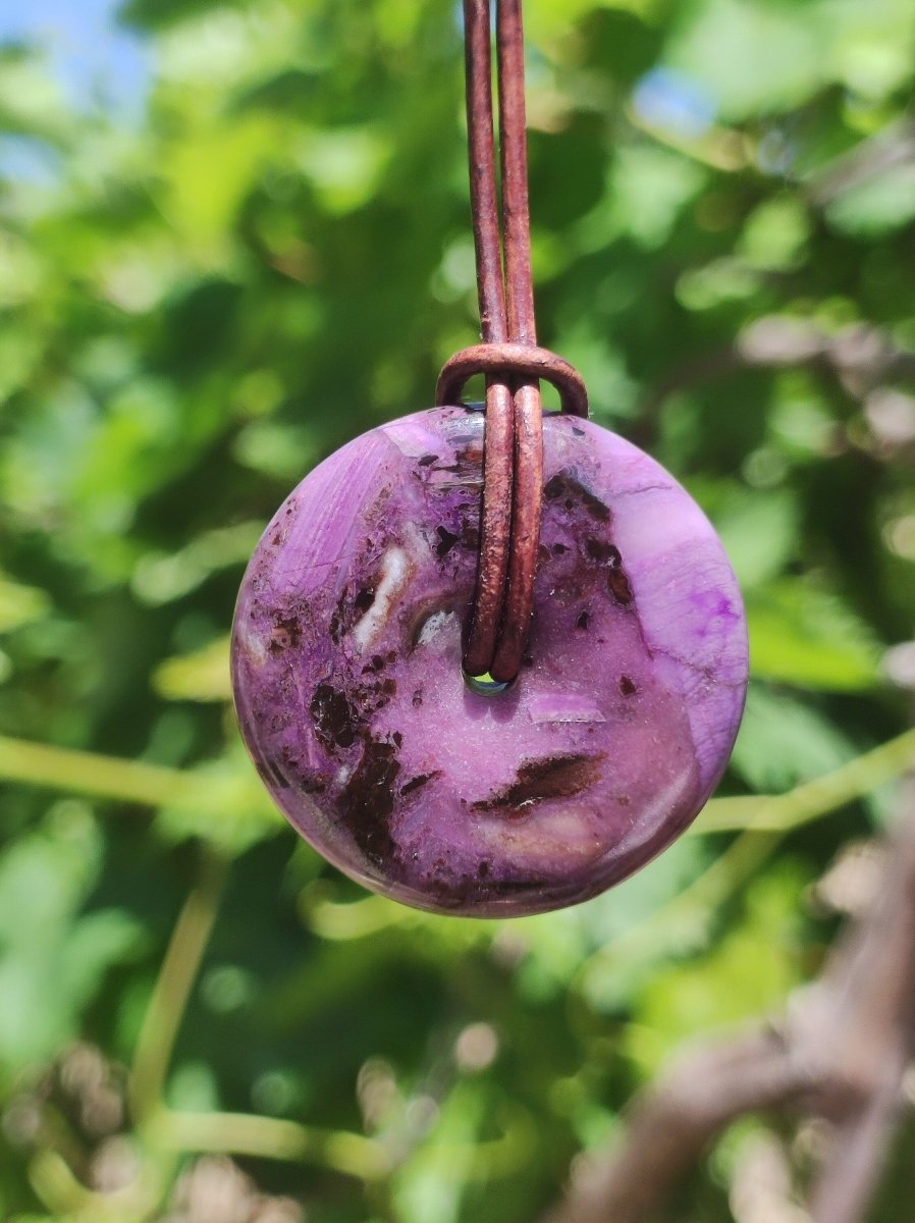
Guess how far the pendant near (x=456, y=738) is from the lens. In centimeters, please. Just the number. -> 12.9
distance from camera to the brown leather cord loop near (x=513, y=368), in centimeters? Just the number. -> 13.1
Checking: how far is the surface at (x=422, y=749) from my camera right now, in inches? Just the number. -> 5.1
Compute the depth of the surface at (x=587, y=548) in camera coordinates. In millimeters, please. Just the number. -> 133
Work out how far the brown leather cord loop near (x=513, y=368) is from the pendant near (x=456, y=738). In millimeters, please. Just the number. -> 29
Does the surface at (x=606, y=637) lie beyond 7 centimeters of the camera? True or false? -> true
